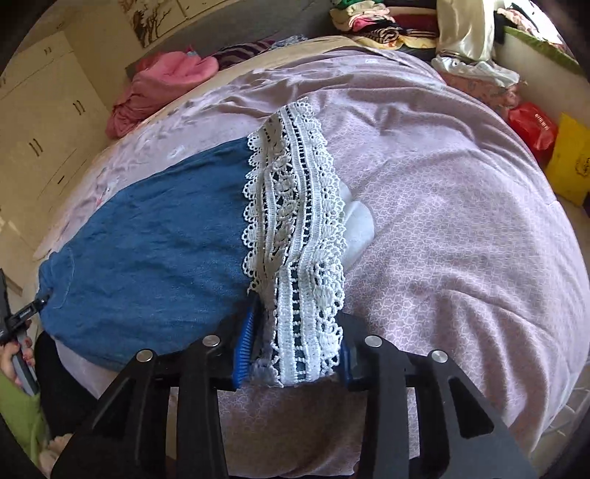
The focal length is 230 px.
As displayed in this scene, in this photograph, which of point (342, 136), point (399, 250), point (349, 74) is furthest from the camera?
point (349, 74)

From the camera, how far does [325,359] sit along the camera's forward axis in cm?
7.7

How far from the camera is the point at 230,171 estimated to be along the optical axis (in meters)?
0.187

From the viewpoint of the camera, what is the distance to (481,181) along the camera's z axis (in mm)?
120

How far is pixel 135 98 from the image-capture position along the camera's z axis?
987 millimetres

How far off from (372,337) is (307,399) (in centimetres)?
4.6

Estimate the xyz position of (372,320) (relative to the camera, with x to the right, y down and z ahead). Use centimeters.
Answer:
(3.8, 3.7, 9.9)

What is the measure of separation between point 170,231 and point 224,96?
49.6 centimetres

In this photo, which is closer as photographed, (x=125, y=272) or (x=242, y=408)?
(x=242, y=408)

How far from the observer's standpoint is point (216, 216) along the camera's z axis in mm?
164

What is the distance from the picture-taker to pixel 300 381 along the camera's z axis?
7.6 centimetres

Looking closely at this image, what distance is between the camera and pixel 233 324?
0.272 feet

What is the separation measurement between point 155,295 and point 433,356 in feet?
0.560

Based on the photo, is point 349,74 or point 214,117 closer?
point 349,74

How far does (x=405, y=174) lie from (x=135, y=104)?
1683 mm

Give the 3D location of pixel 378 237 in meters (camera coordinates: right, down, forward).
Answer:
(0.049, -0.003, 0.125)

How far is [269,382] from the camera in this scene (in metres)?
0.078
